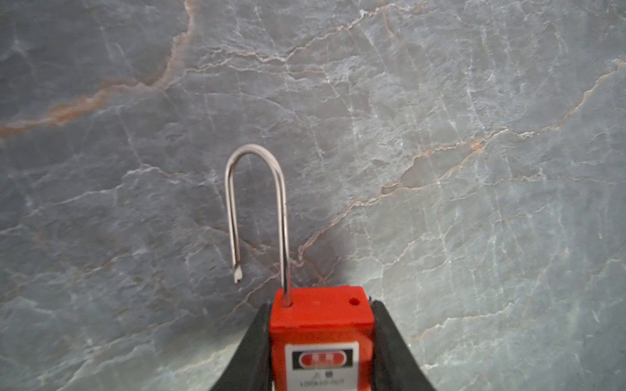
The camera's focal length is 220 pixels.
The additional distance from the camera to the point at (219,192), beyond the red padlock at (321,325), is 22 mm.
The additional distance from the camera to the point at (390,123), beyond the point at (224,150), is 21 mm.
The additional distance from the camera to the point at (454,105), beyond the point at (185,182), is 35 mm.
The camera's distance to the point at (323,168) comes out to 110 mm.
The distance of the red padlock at (321,325) from the point at (185,182) is about 77 mm.
The distance separating the point at (323,168) and the point at (454,105) is roughly 88 mm.
